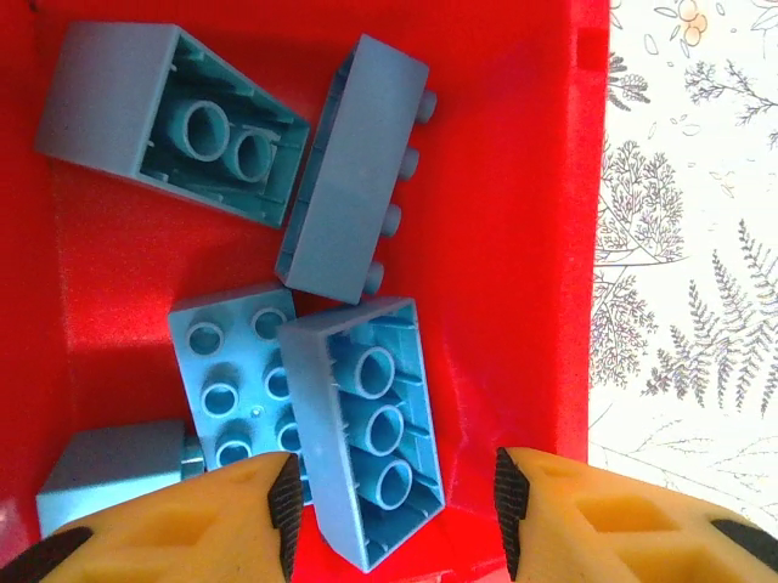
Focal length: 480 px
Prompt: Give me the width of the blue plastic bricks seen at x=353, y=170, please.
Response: 0.024 m.

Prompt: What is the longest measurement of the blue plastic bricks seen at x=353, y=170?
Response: 0.063 m.

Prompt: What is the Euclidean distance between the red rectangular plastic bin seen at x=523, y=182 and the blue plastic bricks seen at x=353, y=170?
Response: 0.041 m.

